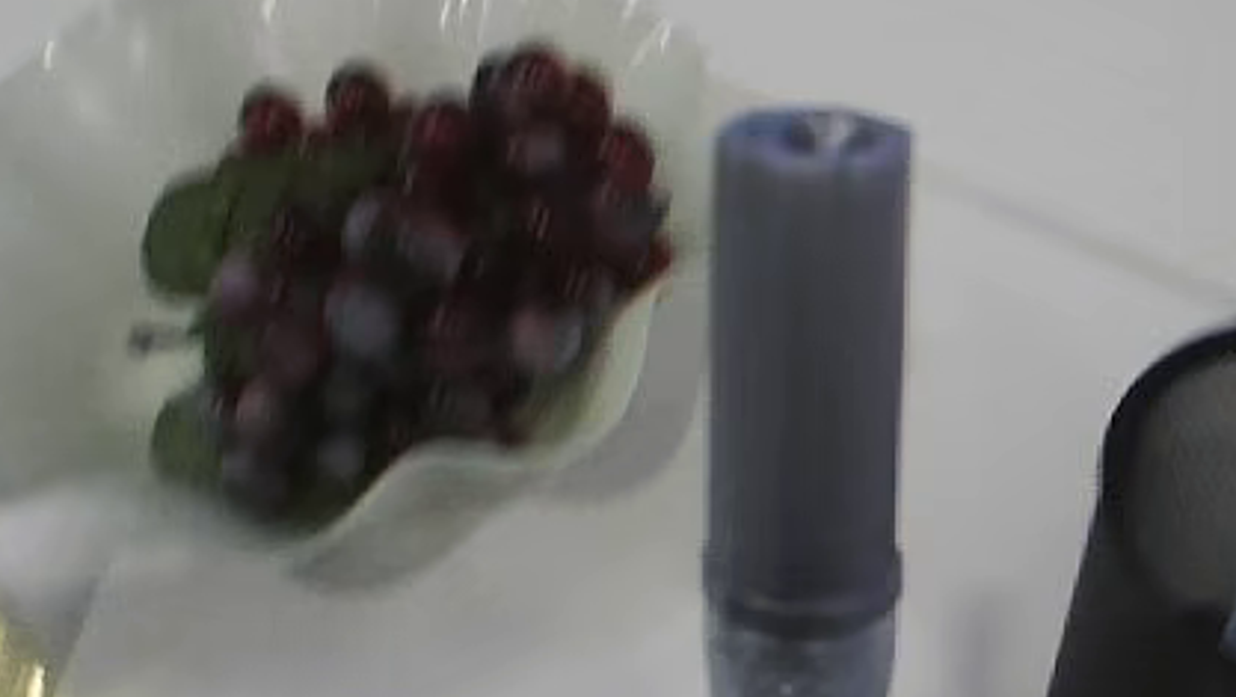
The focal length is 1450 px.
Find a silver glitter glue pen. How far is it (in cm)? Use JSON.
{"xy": [813, 179], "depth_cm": 8.2}
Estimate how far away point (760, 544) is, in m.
0.092
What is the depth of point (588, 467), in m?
0.402
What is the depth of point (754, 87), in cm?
49.5
